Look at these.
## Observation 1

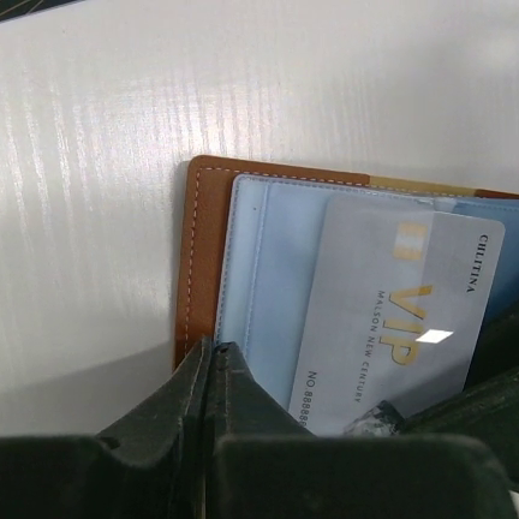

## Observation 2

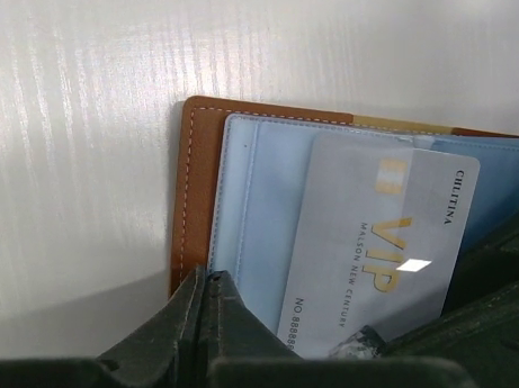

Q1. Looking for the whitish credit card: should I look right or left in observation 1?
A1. Right

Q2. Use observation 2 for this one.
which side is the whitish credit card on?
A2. Right

